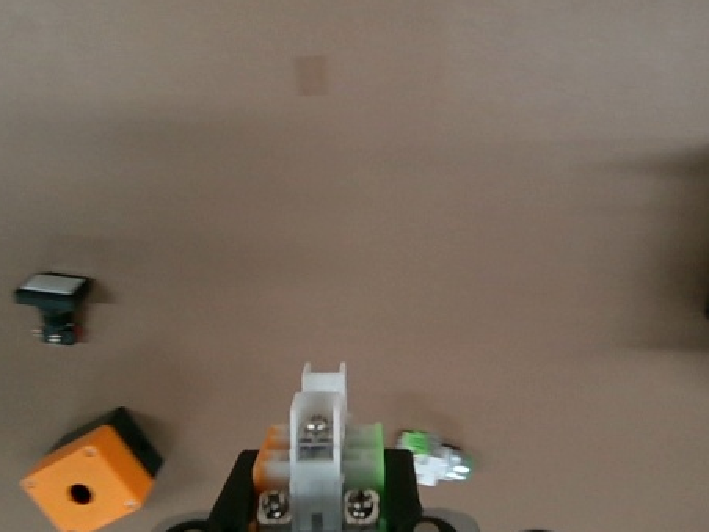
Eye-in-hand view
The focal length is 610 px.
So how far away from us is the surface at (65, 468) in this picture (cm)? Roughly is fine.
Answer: The surface at (65, 468) sits about 52 centimeters away.
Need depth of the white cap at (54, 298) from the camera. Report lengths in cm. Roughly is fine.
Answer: Roughly 51 centimeters from the viewpoint.
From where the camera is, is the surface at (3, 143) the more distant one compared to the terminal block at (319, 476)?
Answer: Yes.
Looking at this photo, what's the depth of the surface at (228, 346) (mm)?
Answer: Its depth is about 546 millimeters.
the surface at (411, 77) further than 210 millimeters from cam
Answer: Yes.
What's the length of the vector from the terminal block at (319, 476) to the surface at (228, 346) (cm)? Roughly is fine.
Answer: 42 centimeters
